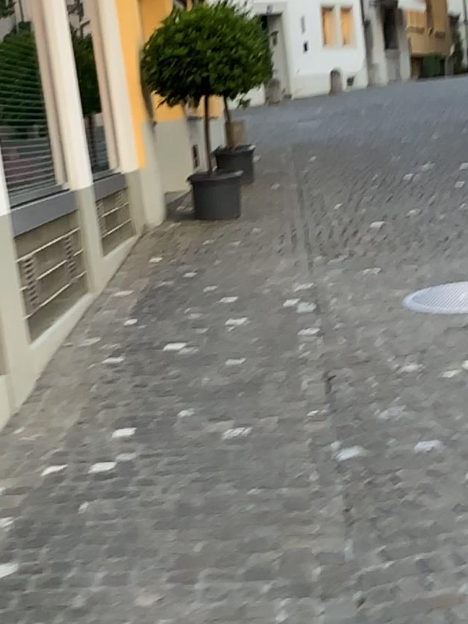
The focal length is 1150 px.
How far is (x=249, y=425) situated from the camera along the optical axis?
4.84 m

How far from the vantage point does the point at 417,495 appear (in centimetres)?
392

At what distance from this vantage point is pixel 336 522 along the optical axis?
149 inches

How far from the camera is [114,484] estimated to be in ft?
14.1
